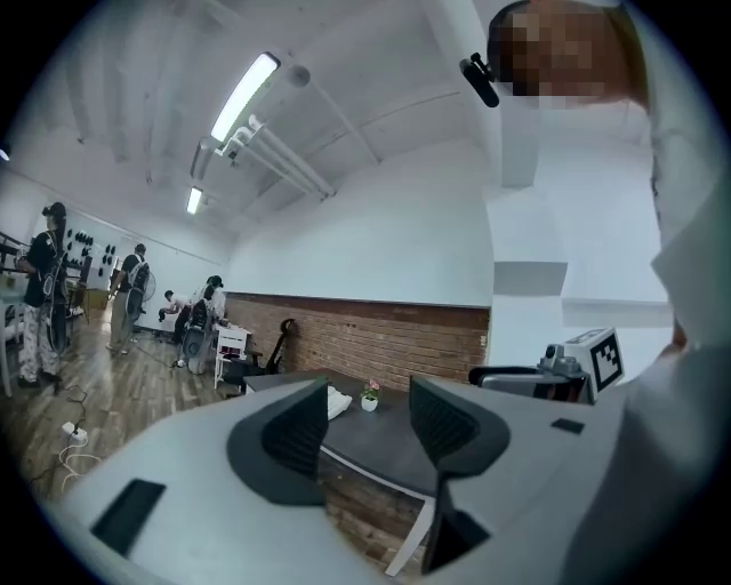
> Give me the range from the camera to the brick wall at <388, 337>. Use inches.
52.8 in
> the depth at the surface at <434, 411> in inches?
2.8 in
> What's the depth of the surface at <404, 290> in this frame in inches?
48.1 in
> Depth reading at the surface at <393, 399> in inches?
39.8 in
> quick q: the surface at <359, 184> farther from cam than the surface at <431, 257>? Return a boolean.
True
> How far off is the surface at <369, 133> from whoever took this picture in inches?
56.2 in
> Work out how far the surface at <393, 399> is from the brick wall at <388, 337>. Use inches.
18.6 in
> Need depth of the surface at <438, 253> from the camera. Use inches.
45.4 in
